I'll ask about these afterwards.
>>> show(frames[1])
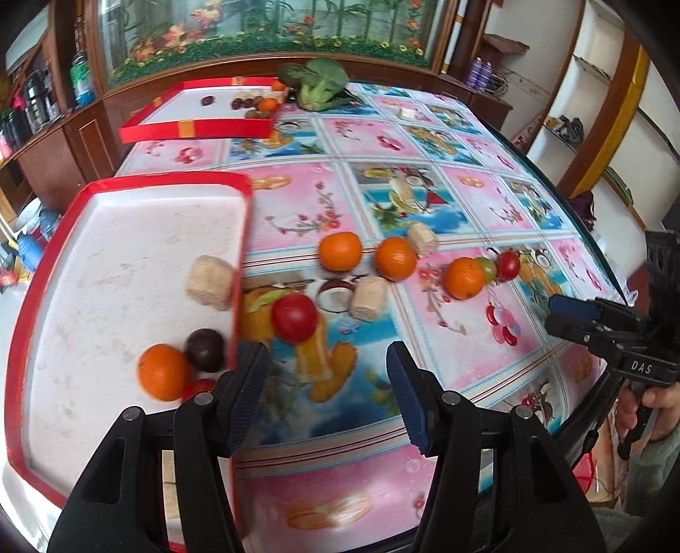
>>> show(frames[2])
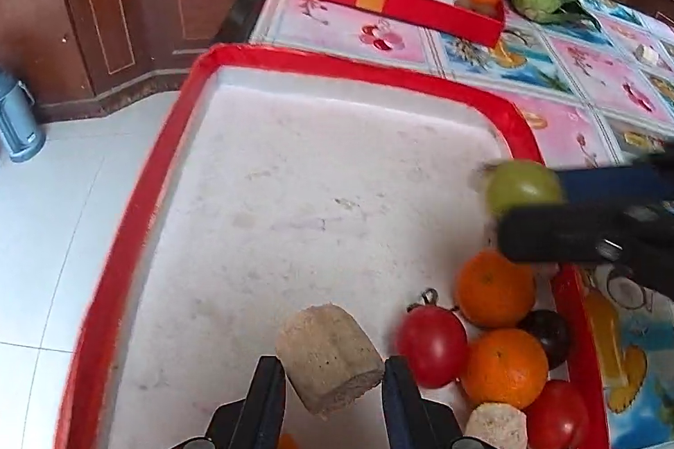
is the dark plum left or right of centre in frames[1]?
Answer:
left
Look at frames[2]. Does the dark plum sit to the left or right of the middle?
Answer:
right
